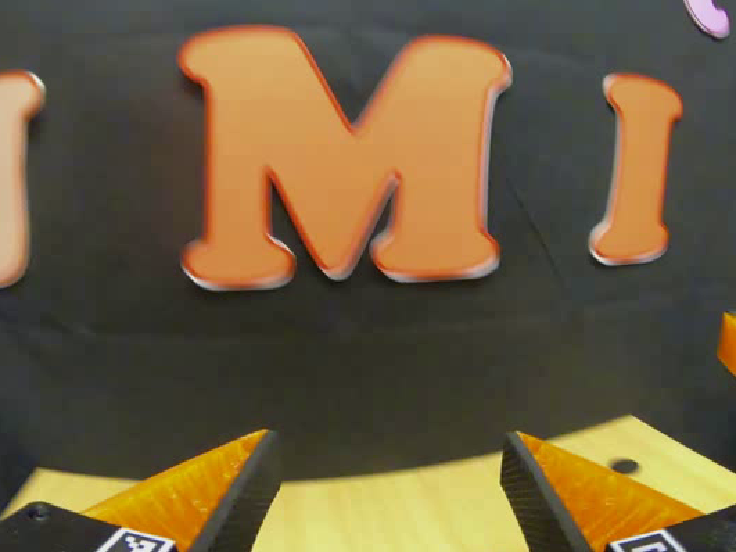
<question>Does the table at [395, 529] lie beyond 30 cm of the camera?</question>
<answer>Yes.</answer>
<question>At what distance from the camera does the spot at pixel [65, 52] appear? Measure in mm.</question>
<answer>Close to 396 mm.</answer>
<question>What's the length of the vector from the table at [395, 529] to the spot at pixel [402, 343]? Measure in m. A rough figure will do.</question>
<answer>Best guess: 0.33 m.</answer>
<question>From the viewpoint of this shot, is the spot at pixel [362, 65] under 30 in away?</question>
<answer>Yes.</answer>
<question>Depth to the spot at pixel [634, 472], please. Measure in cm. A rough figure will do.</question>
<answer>Looks like 54 cm.</answer>
